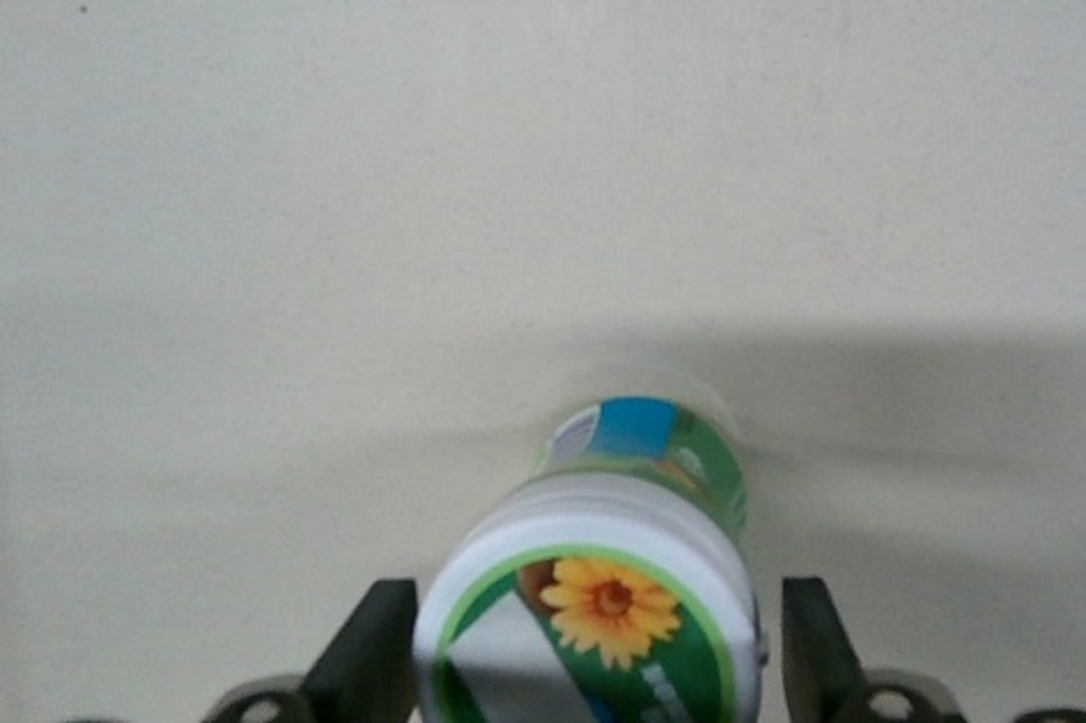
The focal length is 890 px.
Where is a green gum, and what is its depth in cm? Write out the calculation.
Pixel: (588, 669)
Edges: (413, 644), (753, 601)
Span in the image = sqrt((753 - 413)^2 + (644 - 601)^2) = 343 px
Real span: about 5.1 cm
Depth = focal length * real span / span in the image = 890 * 5.1 / 343 = 13.2 cm
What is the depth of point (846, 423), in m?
0.210
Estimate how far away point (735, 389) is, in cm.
21.1
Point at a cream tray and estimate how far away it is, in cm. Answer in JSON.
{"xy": [1061, 210], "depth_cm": 20.0}
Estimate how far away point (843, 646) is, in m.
0.119
